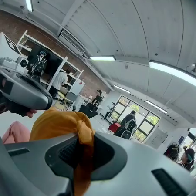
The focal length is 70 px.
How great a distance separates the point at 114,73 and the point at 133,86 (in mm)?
1303

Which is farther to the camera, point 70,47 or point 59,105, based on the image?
point 70,47

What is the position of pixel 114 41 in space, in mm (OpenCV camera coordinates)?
(525, -1672, 1611)

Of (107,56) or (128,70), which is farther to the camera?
(128,70)

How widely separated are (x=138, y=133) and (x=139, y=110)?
1.830m

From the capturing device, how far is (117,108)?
232.40 inches

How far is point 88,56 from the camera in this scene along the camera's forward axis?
3.290m

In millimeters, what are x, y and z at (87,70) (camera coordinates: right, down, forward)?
(-683, -1822, 4190)

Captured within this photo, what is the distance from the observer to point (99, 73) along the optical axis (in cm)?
463.5

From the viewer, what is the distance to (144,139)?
402.5cm

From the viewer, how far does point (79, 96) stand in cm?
397.6

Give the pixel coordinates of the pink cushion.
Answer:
(16, 131)

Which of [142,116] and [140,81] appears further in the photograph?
[142,116]

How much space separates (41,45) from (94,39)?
7.381 ft

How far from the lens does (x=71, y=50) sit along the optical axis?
2.887m

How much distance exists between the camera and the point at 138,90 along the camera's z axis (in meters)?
3.325

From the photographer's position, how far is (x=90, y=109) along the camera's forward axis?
1665mm

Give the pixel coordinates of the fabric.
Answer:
(80, 132)

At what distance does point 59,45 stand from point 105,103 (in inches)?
226.91
